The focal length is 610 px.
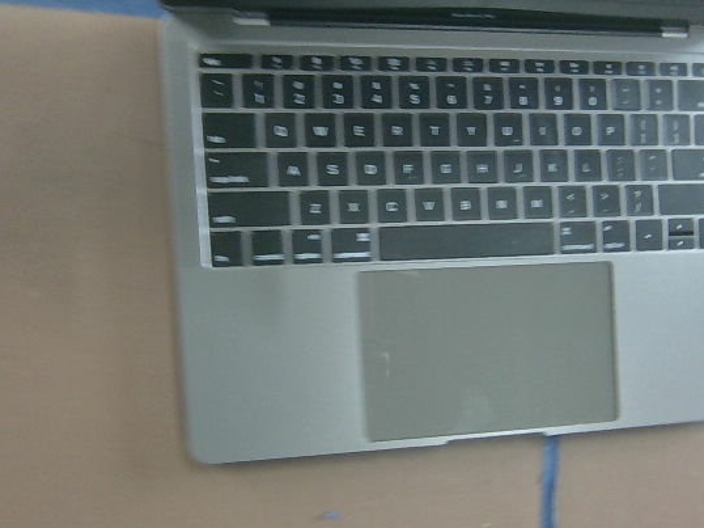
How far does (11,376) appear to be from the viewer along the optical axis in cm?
29.0

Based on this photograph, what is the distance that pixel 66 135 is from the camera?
29.3 cm

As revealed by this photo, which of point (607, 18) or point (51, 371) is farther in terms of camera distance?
point (607, 18)

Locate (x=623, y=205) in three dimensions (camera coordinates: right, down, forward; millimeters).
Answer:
(145, -31, 320)

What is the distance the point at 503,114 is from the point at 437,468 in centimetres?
18.6

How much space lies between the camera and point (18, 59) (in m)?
0.291

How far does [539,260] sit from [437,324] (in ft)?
0.210

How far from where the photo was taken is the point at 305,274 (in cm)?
30.0

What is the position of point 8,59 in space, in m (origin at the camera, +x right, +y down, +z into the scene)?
(-0.160, -0.095, 0.291)

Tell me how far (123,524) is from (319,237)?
0.167 m

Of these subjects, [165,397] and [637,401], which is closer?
[165,397]

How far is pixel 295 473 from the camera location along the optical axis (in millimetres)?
304

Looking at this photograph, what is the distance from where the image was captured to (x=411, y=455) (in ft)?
1.021

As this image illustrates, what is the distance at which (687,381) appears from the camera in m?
0.325

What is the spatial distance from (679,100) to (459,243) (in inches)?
5.71

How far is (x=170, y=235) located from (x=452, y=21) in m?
0.177

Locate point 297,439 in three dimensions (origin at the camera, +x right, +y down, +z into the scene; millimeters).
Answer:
(-27, 87, 300)

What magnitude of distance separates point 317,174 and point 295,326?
7.5 cm

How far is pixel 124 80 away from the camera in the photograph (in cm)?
29.7

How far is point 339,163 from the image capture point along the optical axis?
0.992 feet
